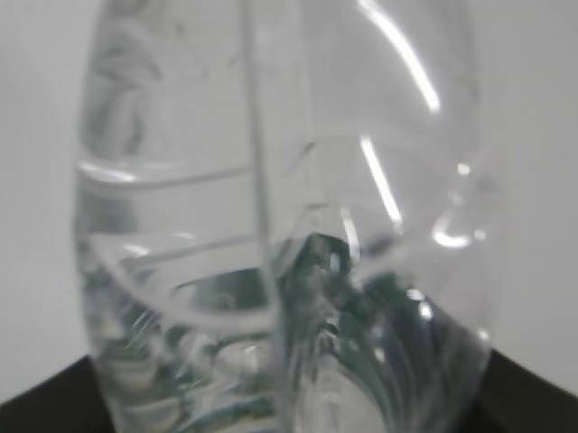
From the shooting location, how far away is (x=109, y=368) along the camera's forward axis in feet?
0.250

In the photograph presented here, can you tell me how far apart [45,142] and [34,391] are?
0.303m

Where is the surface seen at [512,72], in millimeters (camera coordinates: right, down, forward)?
(179, -104, 362)

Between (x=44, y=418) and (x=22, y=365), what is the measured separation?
278mm

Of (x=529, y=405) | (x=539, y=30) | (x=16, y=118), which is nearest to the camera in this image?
(x=529, y=405)

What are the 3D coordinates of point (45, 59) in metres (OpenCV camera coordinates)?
(-0.184, -0.105, 0.334)

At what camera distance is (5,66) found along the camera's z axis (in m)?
0.290

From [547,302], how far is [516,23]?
0.224 meters

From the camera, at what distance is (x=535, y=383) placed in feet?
0.231

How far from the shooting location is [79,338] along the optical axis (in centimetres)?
35.7

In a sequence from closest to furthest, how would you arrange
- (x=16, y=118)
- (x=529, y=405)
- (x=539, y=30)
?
(x=529, y=405)
(x=16, y=118)
(x=539, y=30)

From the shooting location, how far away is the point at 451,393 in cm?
7.3

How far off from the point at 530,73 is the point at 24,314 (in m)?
0.412

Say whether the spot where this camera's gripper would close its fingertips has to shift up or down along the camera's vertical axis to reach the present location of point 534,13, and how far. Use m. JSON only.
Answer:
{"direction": "up", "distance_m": 0.180}

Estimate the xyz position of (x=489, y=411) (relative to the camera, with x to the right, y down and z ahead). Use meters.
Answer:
(0.027, 0.029, 0.062)

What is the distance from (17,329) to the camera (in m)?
0.287

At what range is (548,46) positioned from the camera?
0.358 m

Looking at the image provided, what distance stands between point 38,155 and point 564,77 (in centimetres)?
40.1

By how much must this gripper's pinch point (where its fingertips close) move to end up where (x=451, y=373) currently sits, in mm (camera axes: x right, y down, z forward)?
(28, 4, -46)

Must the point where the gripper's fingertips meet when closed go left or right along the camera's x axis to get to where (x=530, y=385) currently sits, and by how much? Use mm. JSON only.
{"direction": "right", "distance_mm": 39}

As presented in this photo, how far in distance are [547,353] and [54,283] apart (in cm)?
35.8

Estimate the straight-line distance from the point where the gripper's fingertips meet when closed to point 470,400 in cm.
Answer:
6.2

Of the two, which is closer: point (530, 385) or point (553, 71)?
point (530, 385)

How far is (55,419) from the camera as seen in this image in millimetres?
61

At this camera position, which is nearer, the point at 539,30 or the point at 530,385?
the point at 530,385

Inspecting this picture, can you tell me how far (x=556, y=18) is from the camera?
0.361 meters

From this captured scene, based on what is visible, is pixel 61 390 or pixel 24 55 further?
pixel 24 55
